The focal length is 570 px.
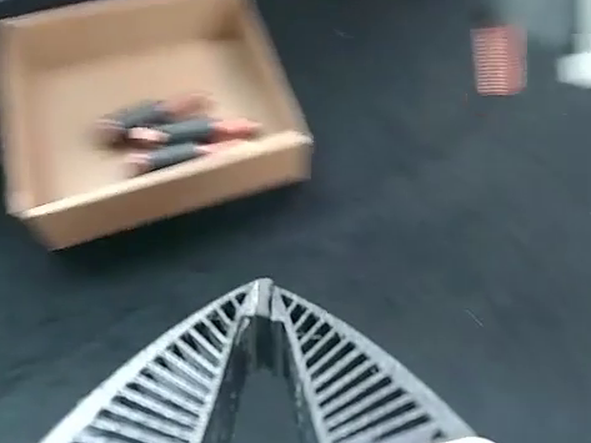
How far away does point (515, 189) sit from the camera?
0.367 m

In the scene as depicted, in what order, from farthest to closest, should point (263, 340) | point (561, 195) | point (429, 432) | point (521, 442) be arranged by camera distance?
point (561, 195), point (521, 442), point (263, 340), point (429, 432)

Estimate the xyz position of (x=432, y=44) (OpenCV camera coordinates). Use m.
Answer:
(0.107, -0.138, 0.435)

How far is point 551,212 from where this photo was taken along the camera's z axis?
14.12 inches

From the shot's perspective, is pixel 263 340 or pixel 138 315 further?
pixel 138 315

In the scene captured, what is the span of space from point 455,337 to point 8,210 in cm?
25.9

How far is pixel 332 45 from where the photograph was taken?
1.398 feet

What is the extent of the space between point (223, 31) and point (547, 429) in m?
0.321

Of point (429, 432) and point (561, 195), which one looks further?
point (561, 195)

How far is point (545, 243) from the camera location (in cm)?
34.6

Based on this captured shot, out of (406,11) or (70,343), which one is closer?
(70,343)

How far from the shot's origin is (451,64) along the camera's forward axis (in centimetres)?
42.5

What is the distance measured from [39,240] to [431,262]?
0.221 metres

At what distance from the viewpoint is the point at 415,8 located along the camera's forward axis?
45.7 centimetres

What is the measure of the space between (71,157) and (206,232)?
0.095 m

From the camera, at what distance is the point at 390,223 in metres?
0.346

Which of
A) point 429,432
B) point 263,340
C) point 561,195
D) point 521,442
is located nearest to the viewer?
point 429,432

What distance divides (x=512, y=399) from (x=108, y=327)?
210 mm

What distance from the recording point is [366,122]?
387 millimetres

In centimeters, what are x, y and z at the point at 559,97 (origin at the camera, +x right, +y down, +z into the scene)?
(19.5, -9.1, 41.3)

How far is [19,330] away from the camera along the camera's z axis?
289mm

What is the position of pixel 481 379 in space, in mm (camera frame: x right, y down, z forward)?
(98, 83, 298)

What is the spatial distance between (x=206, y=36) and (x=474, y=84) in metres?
0.197
